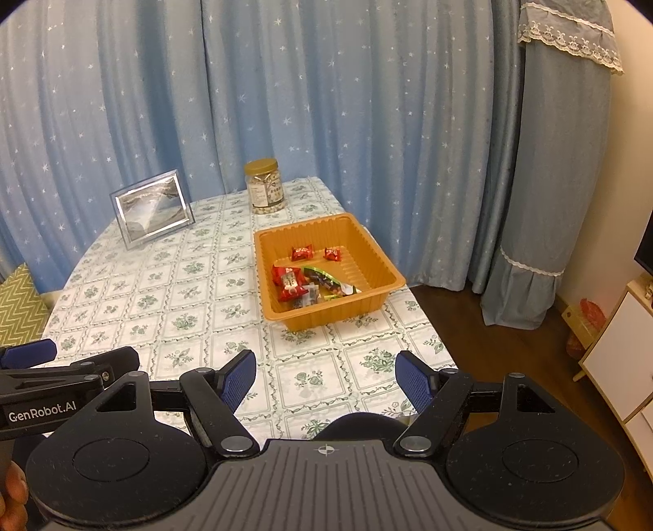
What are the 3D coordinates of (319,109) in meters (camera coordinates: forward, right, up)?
(0.968, -0.020, 0.619)

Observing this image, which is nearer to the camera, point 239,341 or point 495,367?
point 239,341

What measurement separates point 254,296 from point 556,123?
1.173m

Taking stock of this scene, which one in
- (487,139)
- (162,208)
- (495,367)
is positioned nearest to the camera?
(162,208)

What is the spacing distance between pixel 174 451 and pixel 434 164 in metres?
1.401

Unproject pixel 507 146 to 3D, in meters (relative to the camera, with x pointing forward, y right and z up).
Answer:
(1.063, 0.791, 0.596)

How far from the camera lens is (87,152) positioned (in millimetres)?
777

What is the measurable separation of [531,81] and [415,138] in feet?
1.861

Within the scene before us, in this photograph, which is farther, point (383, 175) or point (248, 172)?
point (383, 175)

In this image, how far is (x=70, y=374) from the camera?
10.1cm

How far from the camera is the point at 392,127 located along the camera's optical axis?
3.227 ft

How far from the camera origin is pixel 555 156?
32.98 inches

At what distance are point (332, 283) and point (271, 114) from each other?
0.720 meters

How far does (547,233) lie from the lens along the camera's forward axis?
40.38 inches

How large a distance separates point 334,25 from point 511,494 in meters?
1.200

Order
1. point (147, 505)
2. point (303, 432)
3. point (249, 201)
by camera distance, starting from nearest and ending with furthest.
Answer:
point (147, 505) < point (303, 432) < point (249, 201)

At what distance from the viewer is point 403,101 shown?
3.066 feet

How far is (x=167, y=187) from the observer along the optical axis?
2.463 feet

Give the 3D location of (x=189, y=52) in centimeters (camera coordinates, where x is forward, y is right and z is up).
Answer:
(67.2, -42.1, 71.2)

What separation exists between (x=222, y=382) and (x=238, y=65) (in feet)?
3.491

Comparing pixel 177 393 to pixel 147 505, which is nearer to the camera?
pixel 147 505

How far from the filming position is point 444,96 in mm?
1032

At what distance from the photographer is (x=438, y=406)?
7.1cm
